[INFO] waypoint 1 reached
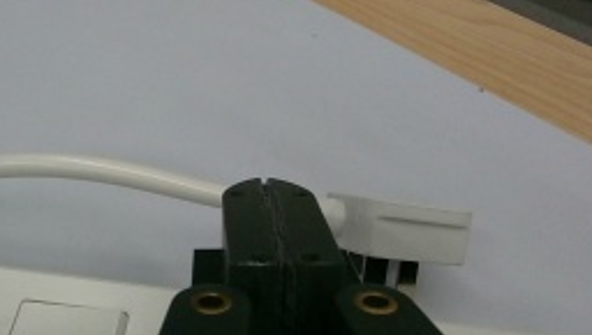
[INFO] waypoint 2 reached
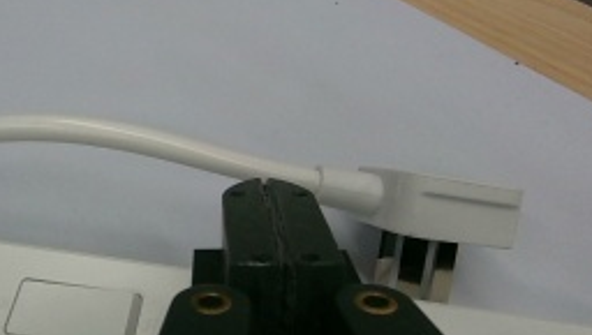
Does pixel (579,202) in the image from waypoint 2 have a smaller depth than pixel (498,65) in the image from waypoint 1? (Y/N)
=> Y
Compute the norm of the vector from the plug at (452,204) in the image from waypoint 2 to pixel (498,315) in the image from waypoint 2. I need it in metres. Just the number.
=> 0.028
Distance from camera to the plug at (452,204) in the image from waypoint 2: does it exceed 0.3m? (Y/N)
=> N
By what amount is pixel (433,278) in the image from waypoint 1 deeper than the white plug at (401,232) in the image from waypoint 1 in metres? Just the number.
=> 0.031
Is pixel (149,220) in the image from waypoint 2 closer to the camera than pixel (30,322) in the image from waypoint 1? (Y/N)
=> N
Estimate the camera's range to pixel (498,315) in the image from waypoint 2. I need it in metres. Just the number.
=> 0.127
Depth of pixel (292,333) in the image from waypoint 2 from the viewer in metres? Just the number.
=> 0.079
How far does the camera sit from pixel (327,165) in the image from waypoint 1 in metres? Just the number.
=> 0.198
